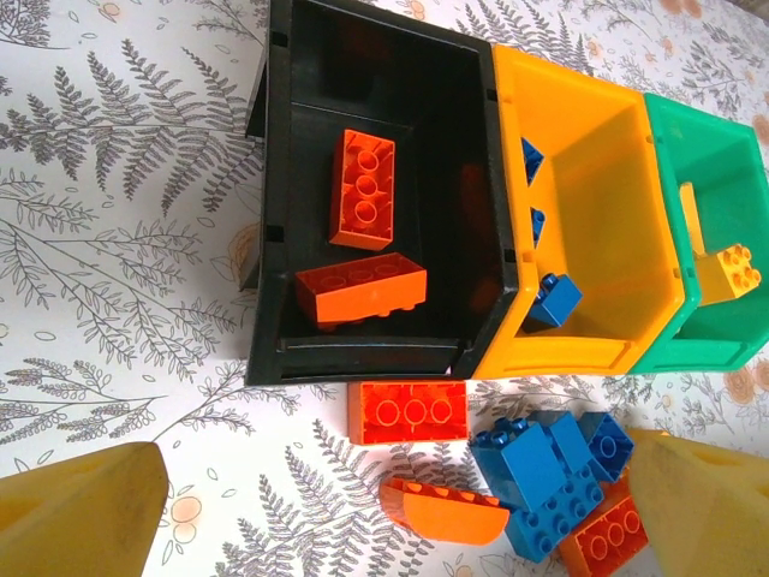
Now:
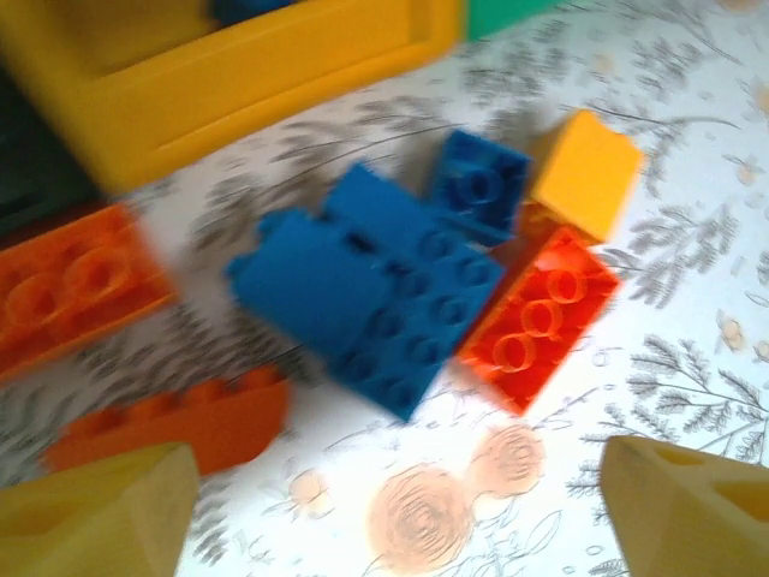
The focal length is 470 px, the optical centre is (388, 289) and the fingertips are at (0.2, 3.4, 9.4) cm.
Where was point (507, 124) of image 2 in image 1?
[617, 414]
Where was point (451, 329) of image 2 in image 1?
[575, 518]
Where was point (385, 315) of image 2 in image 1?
[552, 496]
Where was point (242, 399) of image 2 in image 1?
[488, 509]
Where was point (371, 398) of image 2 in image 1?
[527, 539]
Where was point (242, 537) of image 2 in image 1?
out of view
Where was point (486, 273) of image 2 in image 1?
[598, 495]
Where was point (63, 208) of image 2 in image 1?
[452, 378]
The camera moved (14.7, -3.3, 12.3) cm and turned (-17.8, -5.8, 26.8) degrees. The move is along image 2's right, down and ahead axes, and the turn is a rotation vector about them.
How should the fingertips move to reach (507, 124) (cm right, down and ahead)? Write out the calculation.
In image 1: (617, 414)
Lens distortion: small
Corrected for the turn = (617, 414) rotated by (17.8, 5.8, -26.8) degrees = (678, 139)
Disparity in x = 678 - 507 = 171 px
Pixels from centre = 678 - 388 = 290 px
Depth = (focal length · move right - pixels from centre · move ahead) / disparity = (470 · 14.7 - 290 · 12.3) / 171 = (6909 - 3567) / 171 = 3342 / 171 = 19.5 cm
Right of the camera = (x - centre x) · depth / focal length = (507 - 388) · 19.5 / 470 = 4.9 cm
Down from the camera = (y - centre y) · depth / focal length = (124 - 289) · 19.5 / 470 = -6.8 cm
Offset = (right, down, depth) - fingertips = (4.9, -6.8, 19.5) - (0.2, 3.4, 9.4) = (4.7, -10.2, 10.1) cm
Between the fingers? no
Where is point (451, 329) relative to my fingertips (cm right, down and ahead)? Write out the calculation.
In image 1: (575, 518)
Lens distortion: small
Corrected for the turn = (575, 518) rotated by (17.8, 5.8, -26.8) degrees = (667, 254)
Disparity in x = 667 - 451 = 216 px
Pixels from centre = 667 - 388 = 279 px
Depth = (focal length · move right - pixels from centre · move ahead) / disparity = (470 · 14.7 - 279 · 12.3) / 216 = (6909 - 3431.7) / 216 = 3477.3 / 216 = 16.1 cm
Right of the camera = (x - centre x) · depth / focal length = (451 - 388) · 16.1 / 470 = 2.2 cm
Down from the camera = (y - centre y) · depth / focal length = (329 - 289) · 16.1 / 470 = 1.4 cm
Offset = (right, down, depth) - fingertips = (2.2, 1.4, 16.1) - (0.2, 3.4, 9.4) = (2.0, -2.0, 6.7) cm
Between the fingers? no
